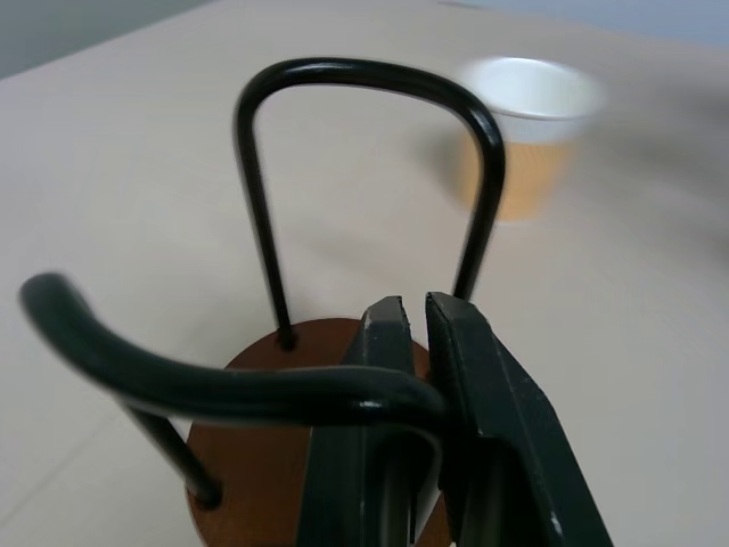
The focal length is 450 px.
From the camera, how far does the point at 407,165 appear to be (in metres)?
0.346

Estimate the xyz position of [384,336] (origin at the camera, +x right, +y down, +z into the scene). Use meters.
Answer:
(0.003, 0.010, 0.074)

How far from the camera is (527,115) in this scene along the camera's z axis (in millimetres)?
249

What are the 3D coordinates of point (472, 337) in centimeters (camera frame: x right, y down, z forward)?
(1.8, 1.0, 7.4)

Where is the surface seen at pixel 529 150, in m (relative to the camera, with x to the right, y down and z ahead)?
(0.096, -0.073, 0.263)

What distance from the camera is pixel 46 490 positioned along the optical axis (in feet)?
0.603

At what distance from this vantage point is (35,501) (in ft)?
0.594

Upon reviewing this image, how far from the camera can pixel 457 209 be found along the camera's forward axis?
31.1cm

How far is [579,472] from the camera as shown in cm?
5.9

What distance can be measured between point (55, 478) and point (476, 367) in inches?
8.00

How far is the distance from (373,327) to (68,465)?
0.614 ft

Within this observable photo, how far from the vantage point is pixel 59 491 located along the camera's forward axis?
183 mm

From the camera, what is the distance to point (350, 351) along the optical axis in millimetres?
75

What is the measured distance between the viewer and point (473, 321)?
0.256ft
